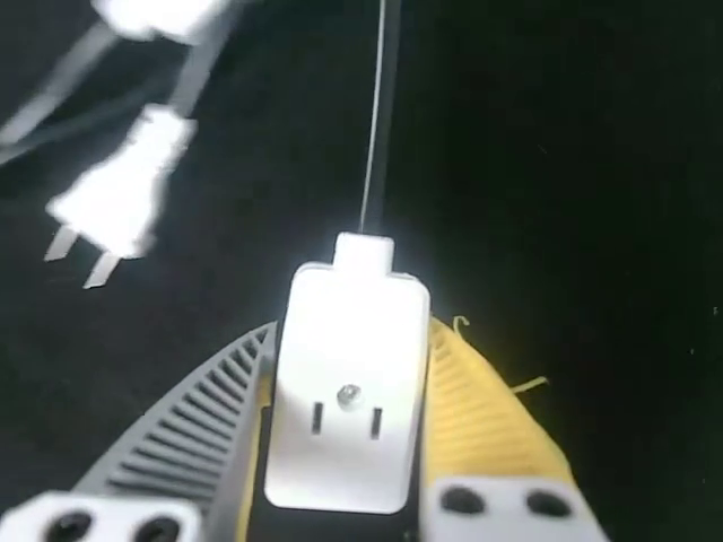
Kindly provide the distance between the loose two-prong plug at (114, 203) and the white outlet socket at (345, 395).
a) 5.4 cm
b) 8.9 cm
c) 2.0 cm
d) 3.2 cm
b
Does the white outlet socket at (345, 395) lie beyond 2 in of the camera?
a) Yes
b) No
a
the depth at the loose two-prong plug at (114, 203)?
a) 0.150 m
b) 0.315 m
a
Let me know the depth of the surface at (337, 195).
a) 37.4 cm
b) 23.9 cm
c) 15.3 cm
c
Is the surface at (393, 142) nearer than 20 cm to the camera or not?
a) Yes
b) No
a
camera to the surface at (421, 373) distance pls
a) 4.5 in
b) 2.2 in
a
